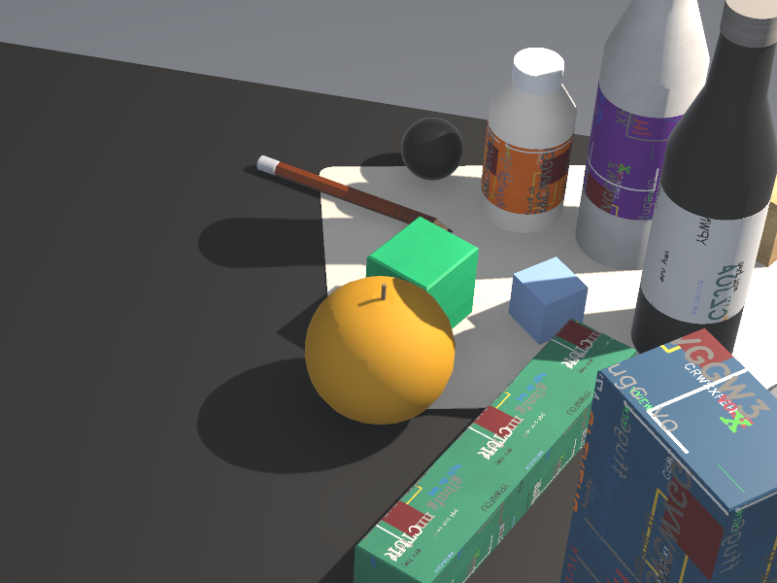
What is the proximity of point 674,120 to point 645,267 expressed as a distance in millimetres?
86

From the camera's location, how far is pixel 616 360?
97.8 cm

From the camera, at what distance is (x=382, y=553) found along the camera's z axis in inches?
34.24

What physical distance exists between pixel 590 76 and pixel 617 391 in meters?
1.956

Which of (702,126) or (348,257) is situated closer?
(702,126)

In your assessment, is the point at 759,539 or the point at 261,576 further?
the point at 261,576

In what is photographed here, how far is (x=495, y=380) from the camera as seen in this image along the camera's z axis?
3.324ft

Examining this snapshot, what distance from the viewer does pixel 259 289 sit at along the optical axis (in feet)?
3.483

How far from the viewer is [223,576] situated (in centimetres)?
90.1

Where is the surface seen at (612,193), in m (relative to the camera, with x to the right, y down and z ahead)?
(0.132, -0.057, 1.055)

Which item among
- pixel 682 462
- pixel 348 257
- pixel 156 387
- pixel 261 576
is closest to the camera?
pixel 682 462

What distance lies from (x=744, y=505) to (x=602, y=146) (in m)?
0.353

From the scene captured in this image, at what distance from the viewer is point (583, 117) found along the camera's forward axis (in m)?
2.613

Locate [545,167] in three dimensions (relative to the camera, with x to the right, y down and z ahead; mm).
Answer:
(94, -74, 1078)

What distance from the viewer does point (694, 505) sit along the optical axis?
753 mm

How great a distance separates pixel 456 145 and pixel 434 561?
33.9 cm

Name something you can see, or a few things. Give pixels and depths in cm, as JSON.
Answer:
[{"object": "bottle", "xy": [528, 145], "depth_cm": 106.5}, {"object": "ball", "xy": [432, 149], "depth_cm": 111.7}]

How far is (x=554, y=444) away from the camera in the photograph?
3.056 ft
